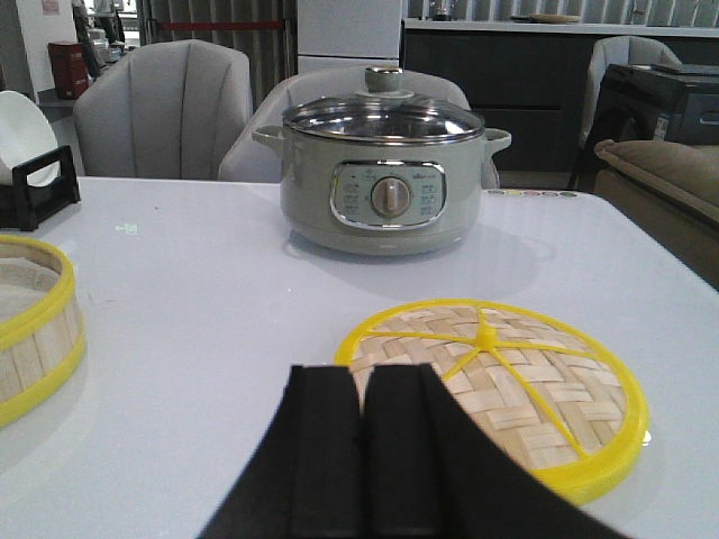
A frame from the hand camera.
point (646,254) depth:
66.9 cm
depth reading for point (603,97):
212.4 cm
estimated depth of point (132,172):
154.5 cm
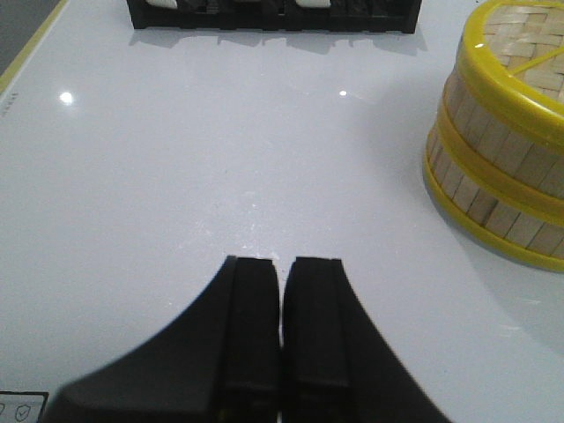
point (467,285) depth:
35.6 cm
depth reading for point (285,162):
45.0 cm
estimated depth of point (242,276):
10.5 cm
